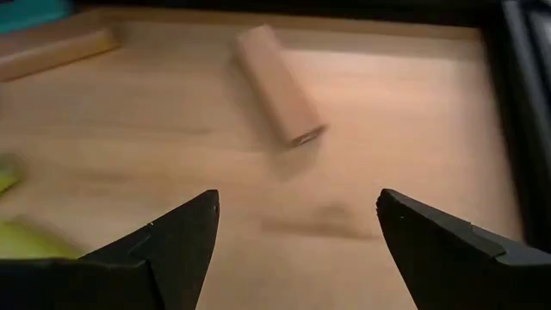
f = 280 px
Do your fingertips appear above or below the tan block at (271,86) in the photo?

Below.

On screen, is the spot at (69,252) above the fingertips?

Nope.

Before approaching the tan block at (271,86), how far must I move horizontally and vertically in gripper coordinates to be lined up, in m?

Left 0.013 m, up 0.037 m.

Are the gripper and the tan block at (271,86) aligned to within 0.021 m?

Nope

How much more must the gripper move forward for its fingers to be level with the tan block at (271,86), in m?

Approximately 0.070 m.

